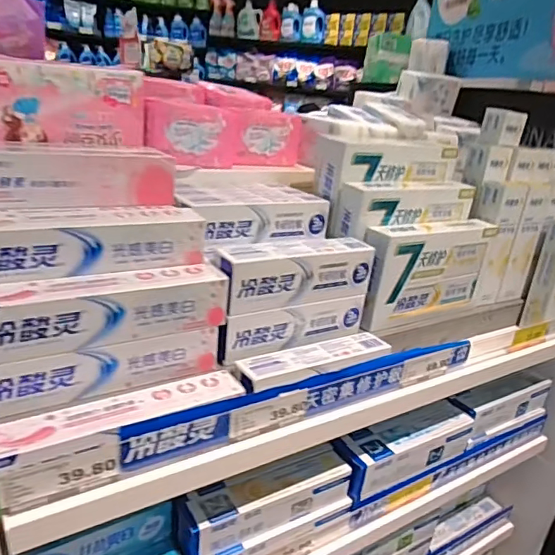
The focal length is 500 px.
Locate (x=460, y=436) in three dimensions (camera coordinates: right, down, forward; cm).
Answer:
(28.9, 25.2, 76.7)

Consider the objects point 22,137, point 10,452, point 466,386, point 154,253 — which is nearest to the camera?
point 10,452

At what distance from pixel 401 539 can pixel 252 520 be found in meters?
0.331

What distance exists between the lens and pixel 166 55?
6.980ft

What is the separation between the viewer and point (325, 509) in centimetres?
63.5

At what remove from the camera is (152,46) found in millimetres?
2123

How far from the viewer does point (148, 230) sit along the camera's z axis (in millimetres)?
477

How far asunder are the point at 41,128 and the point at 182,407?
34.1cm

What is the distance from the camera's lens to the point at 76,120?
57.4cm

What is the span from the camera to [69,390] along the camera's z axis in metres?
0.439

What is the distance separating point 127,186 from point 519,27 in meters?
0.792

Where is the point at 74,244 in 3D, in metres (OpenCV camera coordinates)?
(-0.178, -0.027, 0.442)

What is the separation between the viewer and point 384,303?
0.639 meters

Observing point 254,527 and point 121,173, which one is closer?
point 121,173

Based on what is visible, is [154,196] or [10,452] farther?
[154,196]

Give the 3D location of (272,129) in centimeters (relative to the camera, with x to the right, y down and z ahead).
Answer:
(-0.7, -21.1, 74.6)

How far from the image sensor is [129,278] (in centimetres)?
46.0

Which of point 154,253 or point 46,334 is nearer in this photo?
point 46,334

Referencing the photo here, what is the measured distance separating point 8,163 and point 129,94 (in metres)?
0.188

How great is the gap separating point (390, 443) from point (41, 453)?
46.4 cm

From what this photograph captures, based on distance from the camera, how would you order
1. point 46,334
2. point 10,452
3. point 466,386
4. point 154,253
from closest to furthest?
point 10,452 → point 46,334 → point 154,253 → point 466,386

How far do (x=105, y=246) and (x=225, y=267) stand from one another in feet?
0.381

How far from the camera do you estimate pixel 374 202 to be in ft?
2.052
